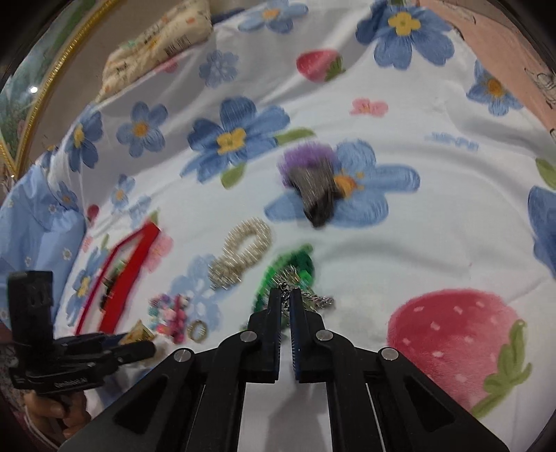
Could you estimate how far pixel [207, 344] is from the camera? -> 6.9 inches
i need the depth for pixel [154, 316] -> 8.9 inches
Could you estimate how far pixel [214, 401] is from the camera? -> 1.7 inches
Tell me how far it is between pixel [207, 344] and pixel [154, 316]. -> 4.3 inches
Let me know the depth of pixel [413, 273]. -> 5.6 inches
